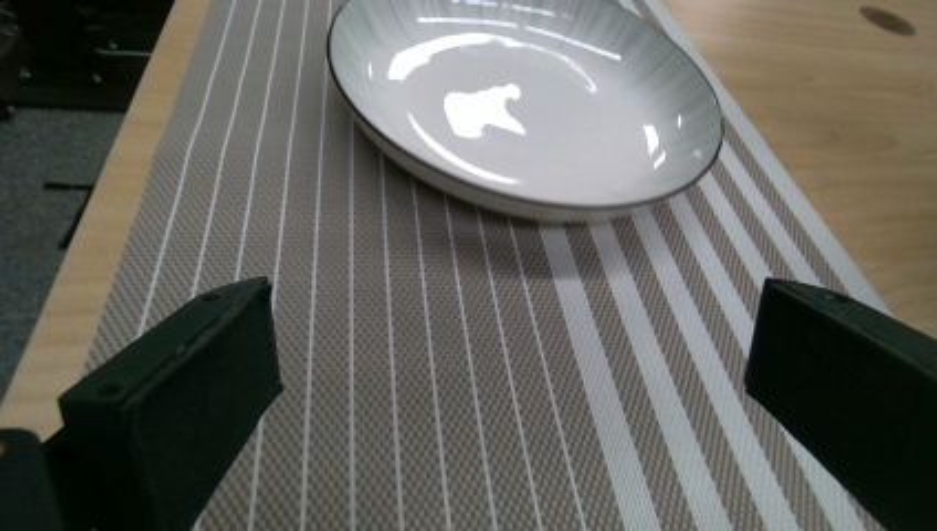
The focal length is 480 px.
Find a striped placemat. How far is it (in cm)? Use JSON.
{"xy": [511, 352], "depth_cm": 16.5}
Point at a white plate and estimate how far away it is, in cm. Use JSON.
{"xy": [535, 102], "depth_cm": 25.2}
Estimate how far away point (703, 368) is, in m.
0.17
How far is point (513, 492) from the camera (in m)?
0.14
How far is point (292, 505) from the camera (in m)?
0.13
